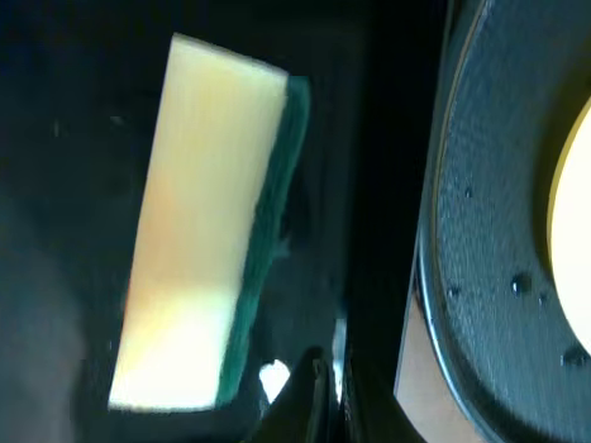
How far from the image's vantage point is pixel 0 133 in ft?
0.455

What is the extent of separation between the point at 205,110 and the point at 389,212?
0.241ft

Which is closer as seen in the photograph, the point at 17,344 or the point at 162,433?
the point at 17,344

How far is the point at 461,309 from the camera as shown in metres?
0.178

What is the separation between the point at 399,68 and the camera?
0.139m

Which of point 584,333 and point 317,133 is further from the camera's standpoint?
point 584,333

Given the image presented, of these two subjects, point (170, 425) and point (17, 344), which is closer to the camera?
point (17, 344)

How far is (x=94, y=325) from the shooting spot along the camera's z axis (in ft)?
0.523

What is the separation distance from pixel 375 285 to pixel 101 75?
11.8 cm

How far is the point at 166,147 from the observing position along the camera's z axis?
14.6 cm

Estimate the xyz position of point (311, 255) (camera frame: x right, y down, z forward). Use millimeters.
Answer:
(7, 14, 167)

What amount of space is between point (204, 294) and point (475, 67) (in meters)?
0.137

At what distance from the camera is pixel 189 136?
0.482 ft

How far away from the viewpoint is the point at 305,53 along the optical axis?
0.144m

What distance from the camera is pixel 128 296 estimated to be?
0.159 metres

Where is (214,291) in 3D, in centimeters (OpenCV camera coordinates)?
(-3.1, 2.8, 16.5)

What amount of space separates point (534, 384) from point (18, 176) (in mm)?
240

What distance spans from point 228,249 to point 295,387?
0.088 m

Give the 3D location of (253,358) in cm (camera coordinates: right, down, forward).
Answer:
(-1.7, 5.8, 17.5)

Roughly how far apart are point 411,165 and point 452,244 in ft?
0.171

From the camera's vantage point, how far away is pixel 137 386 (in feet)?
0.556
